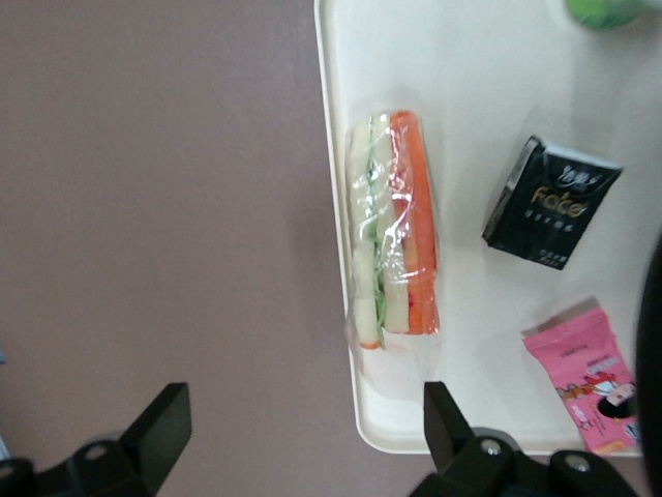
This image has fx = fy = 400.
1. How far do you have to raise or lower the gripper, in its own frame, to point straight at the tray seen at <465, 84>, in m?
0.143 m up
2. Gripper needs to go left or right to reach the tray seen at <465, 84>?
Right
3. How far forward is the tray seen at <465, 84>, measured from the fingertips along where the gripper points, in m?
0.114 m
